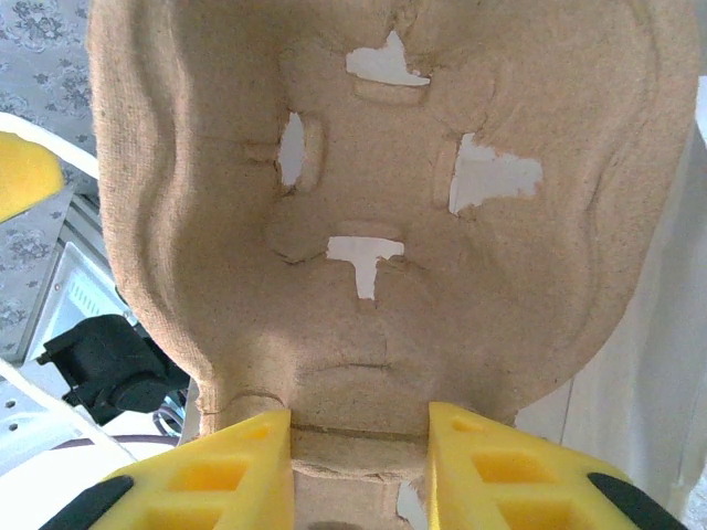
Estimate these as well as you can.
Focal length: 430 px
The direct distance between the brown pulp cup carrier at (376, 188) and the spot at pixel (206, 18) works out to 5.2 cm.
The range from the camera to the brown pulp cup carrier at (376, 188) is 10.8 cm.
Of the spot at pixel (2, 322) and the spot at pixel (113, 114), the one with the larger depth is the spot at pixel (2, 322).
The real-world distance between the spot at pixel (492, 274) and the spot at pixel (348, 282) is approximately 3.4 cm.
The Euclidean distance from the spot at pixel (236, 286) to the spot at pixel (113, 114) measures 4.1 cm.
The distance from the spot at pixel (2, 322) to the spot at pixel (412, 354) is 74.7 cm.
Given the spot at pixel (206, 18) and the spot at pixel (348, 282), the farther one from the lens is the spot at pixel (348, 282).
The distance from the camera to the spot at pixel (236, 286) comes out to 9.5 cm.
